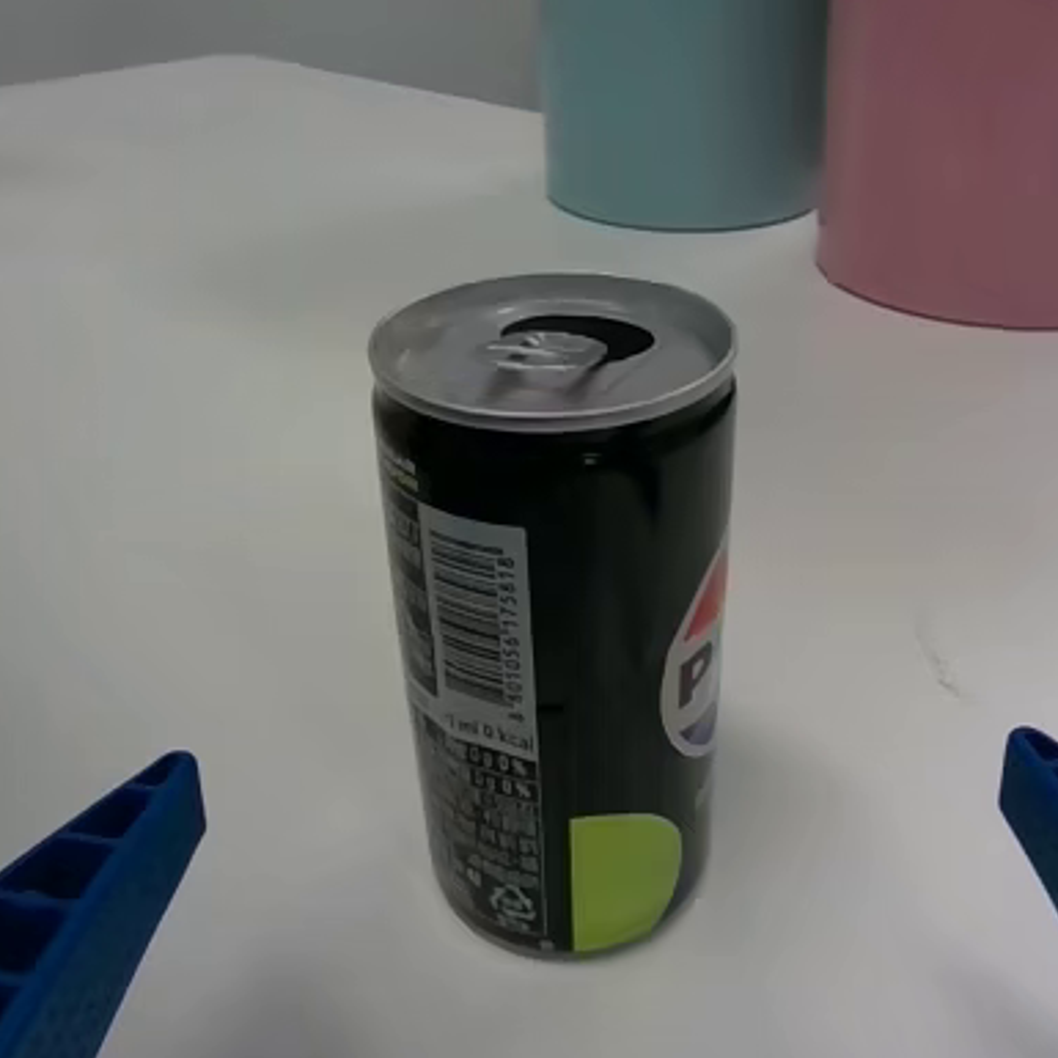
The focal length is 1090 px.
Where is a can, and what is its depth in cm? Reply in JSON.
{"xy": [553, 608], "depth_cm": 14.6}
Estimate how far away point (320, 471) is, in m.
0.328
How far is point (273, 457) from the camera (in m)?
0.337
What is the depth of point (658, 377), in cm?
14.4
